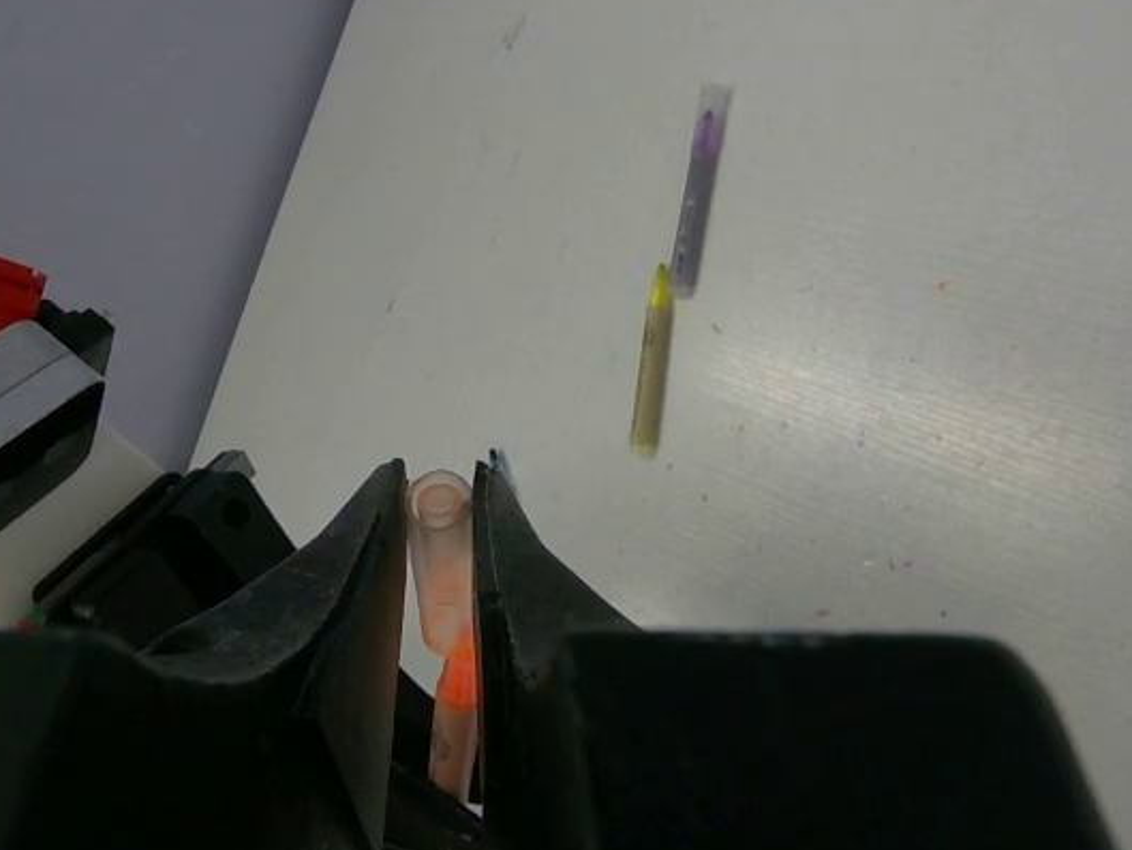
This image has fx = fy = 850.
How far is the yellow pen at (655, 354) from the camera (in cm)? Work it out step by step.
Real span ≈ 10.4 cm
Edge pixels: (643, 455), (666, 266)
Span in pixels = √((666 − 643)² + (455 − 266)²) = 190 px
Depth = focal length × real span / span in pixels = 850 × 10.4 / 190 = 46.5 cm
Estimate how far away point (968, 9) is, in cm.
37.9
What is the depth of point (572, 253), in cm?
51.9
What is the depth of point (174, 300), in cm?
78.3
